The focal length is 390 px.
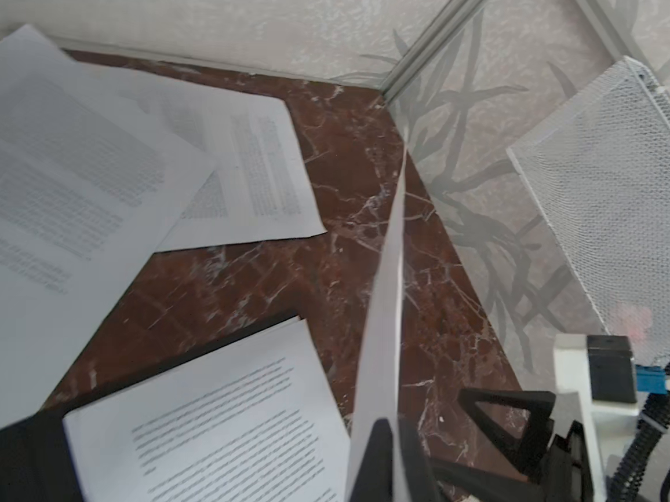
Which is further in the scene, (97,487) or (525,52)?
(525,52)

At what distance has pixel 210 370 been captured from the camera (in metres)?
0.398

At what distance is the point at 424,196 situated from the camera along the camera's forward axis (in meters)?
0.692

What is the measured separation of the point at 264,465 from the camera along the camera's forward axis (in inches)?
15.35

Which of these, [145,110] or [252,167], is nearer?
[145,110]

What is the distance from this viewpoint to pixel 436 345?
56.8 centimetres

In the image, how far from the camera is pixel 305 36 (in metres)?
0.594

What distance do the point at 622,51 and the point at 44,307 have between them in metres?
0.683

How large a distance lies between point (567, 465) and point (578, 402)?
4.2 centimetres

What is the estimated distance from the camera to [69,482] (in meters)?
0.326

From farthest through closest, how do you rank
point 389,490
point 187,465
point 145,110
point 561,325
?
point 561,325, point 145,110, point 187,465, point 389,490

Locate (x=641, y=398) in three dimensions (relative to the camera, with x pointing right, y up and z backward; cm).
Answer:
(18.9, -8.6, -22.1)

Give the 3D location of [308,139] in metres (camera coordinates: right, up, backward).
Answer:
(-0.037, 0.158, -0.587)

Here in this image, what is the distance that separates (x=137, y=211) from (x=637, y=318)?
583 mm

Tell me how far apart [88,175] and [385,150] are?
1.424ft

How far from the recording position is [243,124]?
53.3 cm

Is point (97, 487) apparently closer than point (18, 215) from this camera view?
Yes

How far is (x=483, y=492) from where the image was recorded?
0.754 ft

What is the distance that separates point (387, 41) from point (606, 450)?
646mm

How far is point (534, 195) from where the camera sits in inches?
19.42

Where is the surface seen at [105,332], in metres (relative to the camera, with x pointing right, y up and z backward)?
(-0.190, -0.062, -0.372)

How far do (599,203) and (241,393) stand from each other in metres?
0.522

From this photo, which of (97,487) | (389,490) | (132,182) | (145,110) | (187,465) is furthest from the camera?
(145,110)
